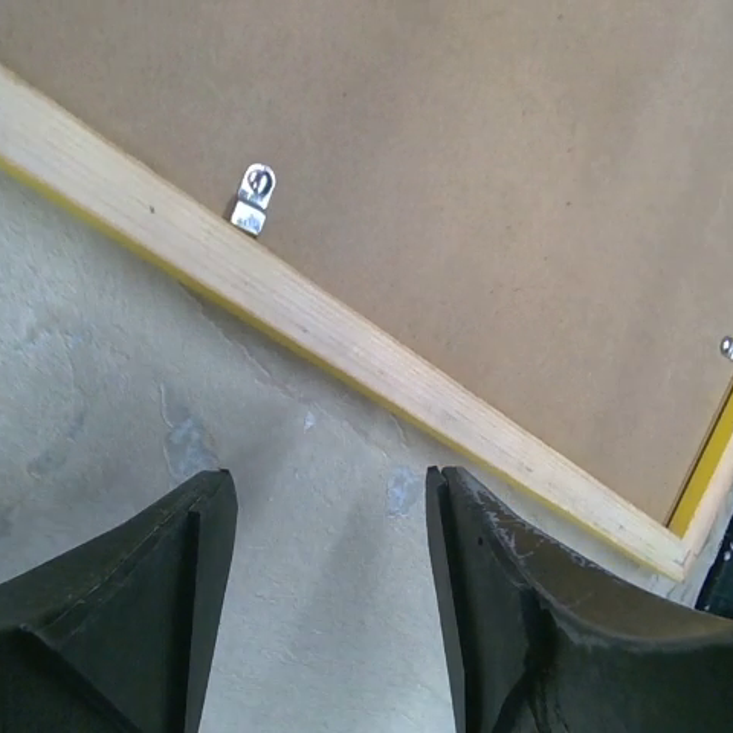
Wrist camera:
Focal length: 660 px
State whether the hardboard backing appears left or right of the gripper. -> right
Approach-axis distance from fingertips to the small metal clip located at (257, 182), please. (Unit: cm) -> 5.8
Test item: indicate whether the small metal clip located at (257, 182) is located left or right of the gripper. -> left
tcp to the hardboard backing along the approach axis, how far
(Unit: cm) -> 10.7
